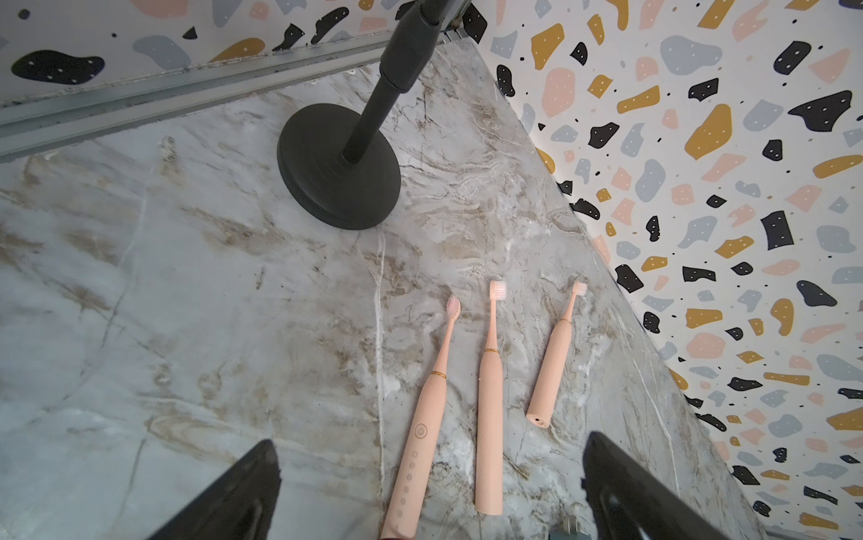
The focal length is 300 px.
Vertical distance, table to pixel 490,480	2 centimetres
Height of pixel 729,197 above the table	17 centimetres
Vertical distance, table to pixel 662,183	11 centimetres
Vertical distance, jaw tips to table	16 centimetres
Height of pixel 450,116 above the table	0 centimetres
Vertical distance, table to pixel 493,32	2 centimetres
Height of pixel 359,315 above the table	0 centimetres
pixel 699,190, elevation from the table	14 centimetres
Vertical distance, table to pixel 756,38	24 centimetres
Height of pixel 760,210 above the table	19 centimetres
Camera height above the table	25 centimetres
